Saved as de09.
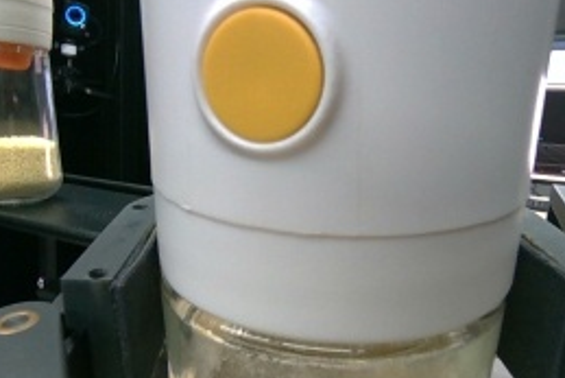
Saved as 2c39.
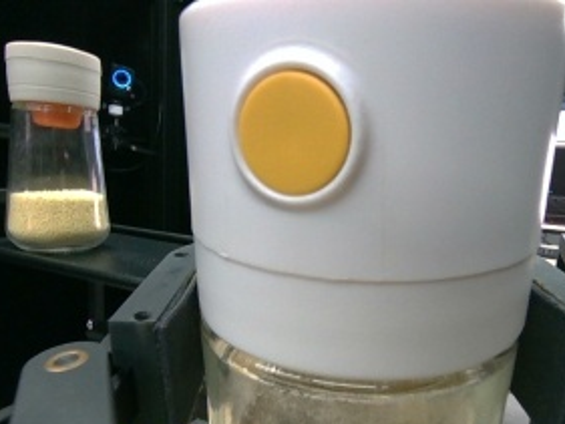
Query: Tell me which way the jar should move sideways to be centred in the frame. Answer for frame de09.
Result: right
